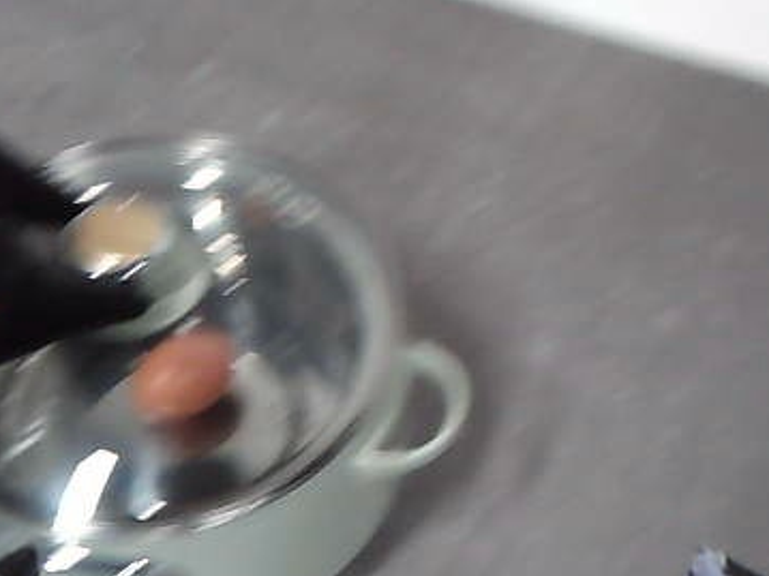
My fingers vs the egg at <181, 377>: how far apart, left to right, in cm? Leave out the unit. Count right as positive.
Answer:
-9.1
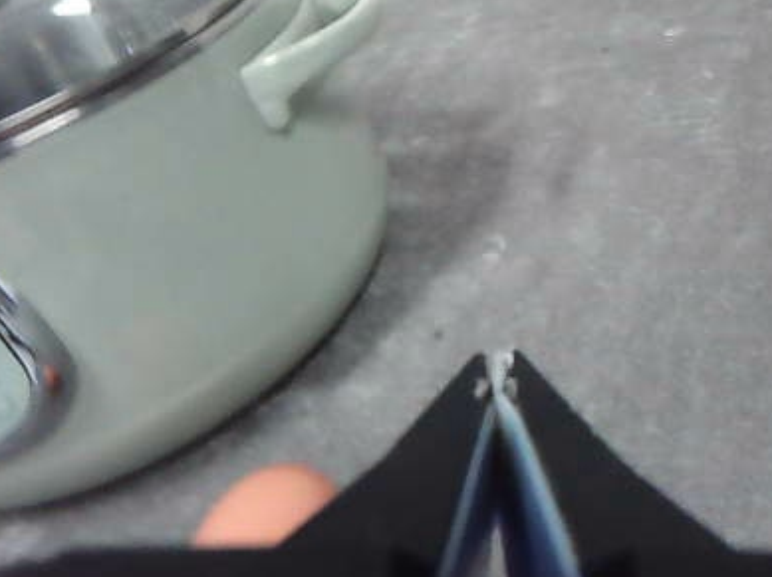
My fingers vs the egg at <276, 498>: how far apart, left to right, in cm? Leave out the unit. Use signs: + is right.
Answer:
-6.2
